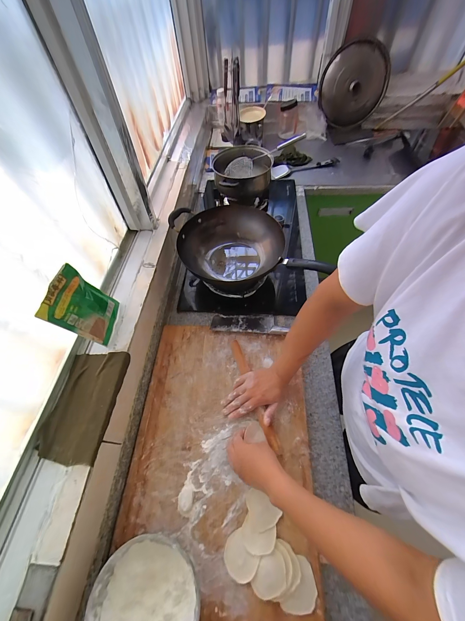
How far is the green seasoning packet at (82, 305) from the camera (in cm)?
50.7
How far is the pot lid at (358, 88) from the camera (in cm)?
119.0
